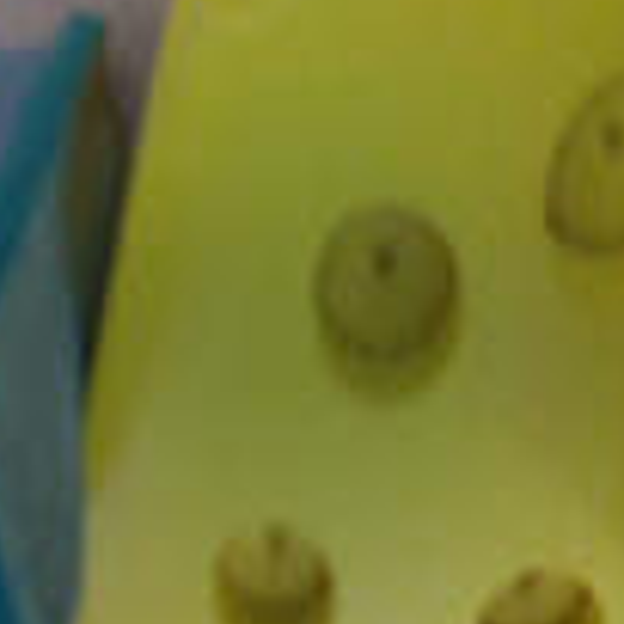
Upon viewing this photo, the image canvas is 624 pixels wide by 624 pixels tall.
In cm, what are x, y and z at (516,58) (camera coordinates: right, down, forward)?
(2.0, -1.8, 7.2)

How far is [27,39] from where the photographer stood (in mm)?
83

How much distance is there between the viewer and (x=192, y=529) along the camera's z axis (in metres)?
0.07

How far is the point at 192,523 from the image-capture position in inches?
2.79

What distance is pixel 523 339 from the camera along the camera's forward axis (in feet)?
0.22

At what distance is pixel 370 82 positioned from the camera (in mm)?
71

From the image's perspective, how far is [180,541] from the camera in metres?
0.07

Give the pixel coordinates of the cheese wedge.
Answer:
[382,284]

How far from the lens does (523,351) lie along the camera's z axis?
0.221 feet

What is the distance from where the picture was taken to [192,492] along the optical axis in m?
0.07

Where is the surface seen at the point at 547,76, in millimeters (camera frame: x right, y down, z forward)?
(22, -17, 72)
